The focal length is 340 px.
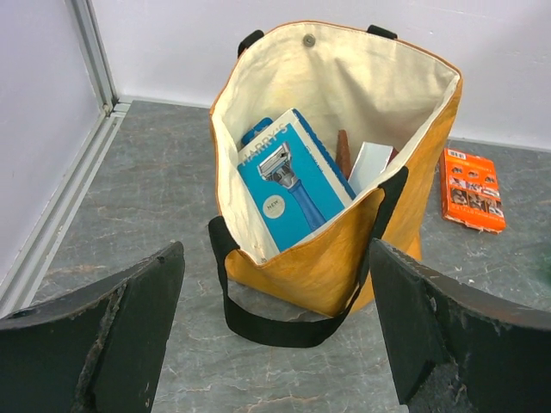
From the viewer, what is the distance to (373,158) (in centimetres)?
38.6

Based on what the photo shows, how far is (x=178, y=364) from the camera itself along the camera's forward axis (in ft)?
1.267

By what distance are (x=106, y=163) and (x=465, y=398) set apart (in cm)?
60.2

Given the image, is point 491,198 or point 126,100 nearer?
point 491,198

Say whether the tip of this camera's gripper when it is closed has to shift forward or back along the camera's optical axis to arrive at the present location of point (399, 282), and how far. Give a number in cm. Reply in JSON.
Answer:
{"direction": "back", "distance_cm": 3.7}

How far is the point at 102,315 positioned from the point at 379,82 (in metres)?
0.380

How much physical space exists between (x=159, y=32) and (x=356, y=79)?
16.18 inches

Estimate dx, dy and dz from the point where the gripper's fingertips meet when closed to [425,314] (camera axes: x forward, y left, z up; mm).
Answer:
(-57, -42, -10)

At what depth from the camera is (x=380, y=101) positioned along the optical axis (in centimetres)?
39.5

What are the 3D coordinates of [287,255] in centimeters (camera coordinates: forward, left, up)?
(24.6, -0.5, -3.5)

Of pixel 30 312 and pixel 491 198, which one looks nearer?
pixel 30 312

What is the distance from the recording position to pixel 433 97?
336mm

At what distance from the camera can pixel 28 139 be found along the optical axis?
48.6 cm

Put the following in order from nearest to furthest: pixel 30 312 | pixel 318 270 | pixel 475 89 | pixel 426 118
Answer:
pixel 30 312 < pixel 318 270 < pixel 426 118 < pixel 475 89

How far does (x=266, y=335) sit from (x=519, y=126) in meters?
0.734

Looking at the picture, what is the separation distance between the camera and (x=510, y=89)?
0.684 metres

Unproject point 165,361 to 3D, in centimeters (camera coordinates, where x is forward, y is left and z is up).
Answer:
(38.7, 13.3, -17.8)

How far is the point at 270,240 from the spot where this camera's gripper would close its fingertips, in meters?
0.241

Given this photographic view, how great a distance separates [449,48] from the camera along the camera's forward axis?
624mm

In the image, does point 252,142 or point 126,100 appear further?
point 126,100

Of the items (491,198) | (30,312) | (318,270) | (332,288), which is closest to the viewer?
(30,312)

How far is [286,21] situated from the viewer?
23.31 inches

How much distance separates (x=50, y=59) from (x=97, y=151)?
0.153 metres

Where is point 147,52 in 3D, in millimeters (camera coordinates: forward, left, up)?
(639, 254, 297)

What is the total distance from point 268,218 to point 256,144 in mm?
97

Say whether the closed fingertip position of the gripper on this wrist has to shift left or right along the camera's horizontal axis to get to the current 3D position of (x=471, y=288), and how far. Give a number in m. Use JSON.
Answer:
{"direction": "right", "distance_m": 0.056}

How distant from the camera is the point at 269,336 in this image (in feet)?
1.349
